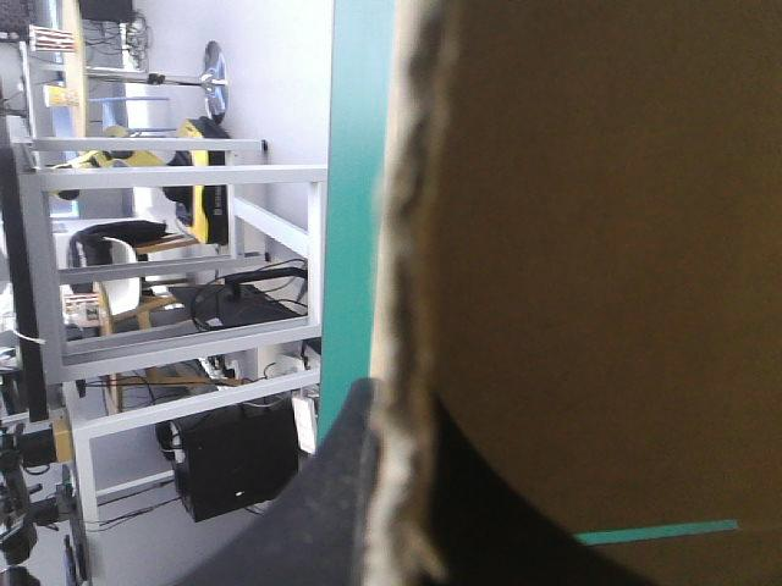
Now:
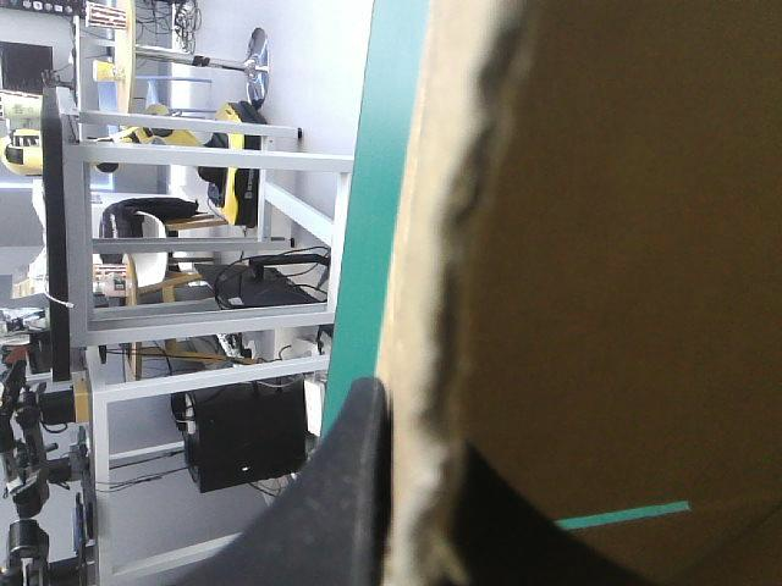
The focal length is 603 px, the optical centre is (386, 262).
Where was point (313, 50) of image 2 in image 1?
[271, 60]
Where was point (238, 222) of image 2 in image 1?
[210, 241]
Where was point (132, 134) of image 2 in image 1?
[91, 159]
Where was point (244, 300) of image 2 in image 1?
[224, 321]
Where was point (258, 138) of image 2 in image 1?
[222, 153]
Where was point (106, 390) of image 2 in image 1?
[87, 425]
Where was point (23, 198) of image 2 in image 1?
out of view
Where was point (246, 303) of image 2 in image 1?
[225, 323]
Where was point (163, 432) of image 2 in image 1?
[150, 463]
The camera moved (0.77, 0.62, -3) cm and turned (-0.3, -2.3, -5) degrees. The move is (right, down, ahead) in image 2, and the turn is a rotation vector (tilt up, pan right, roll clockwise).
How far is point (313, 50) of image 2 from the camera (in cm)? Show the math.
Same point in image 1: (271, 60)
Lens distortion: small
Without the rotation = (271, 60) rotated by (0.3, 2.3, 5) degrees = (314, 50)
Parallax in x = 314 - 313 = 1 px, too small to triangulate
Depth: about 265.3 cm
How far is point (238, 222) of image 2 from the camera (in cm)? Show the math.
Same point in image 1: (210, 241)
Lens distortion: small
Without the rotation = (210, 241) rotated by (0.3, 2.3, 5) degrees = (239, 224)
Parallax in y = 224 - 222 = 2 px, too small to triangulate
Depth: about 313.5 cm
